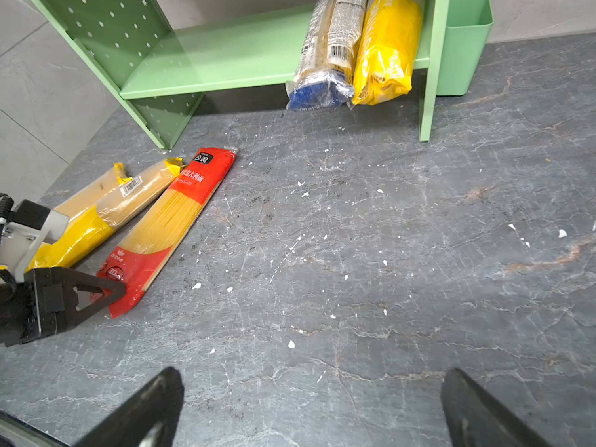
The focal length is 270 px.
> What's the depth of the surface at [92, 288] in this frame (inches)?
13.9 in
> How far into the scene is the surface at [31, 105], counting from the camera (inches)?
25.9 in
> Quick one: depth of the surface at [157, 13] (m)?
0.538 m
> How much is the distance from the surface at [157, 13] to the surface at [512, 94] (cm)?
65.1 cm
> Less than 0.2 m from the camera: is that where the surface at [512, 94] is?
no
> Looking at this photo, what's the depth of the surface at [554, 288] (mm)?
256 mm
